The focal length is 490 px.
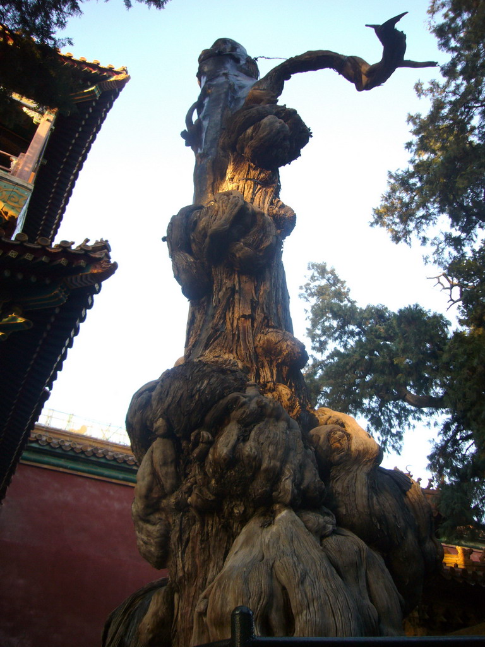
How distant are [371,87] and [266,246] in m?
2.07

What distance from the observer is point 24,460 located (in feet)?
25.8

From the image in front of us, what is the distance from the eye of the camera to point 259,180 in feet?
11.8

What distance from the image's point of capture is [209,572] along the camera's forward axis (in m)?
2.09

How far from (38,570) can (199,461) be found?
6.40 m

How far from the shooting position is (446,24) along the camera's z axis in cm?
898

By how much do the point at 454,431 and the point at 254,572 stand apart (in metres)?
7.62

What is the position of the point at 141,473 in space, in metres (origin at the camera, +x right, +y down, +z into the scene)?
(-0.51, 0.75, 2.45)

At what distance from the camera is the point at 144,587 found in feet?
8.60

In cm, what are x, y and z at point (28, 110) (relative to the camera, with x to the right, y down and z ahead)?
(-331, -330, 759)

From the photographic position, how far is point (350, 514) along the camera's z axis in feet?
7.56

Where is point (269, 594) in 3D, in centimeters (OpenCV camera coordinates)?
(10, 98, 178)

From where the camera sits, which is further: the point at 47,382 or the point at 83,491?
the point at 83,491

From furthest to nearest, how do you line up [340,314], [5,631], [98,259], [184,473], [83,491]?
[340,314] > [83,491] > [5,631] > [98,259] > [184,473]

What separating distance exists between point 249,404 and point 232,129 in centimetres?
225

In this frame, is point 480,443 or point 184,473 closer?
point 184,473

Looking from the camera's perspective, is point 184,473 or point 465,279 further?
point 465,279

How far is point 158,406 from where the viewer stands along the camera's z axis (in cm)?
247

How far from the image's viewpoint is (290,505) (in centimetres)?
213

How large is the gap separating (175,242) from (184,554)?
185 centimetres

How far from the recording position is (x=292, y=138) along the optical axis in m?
3.64

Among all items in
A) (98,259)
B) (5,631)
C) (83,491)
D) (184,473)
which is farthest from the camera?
(83,491)

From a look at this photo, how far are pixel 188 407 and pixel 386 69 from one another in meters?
3.31
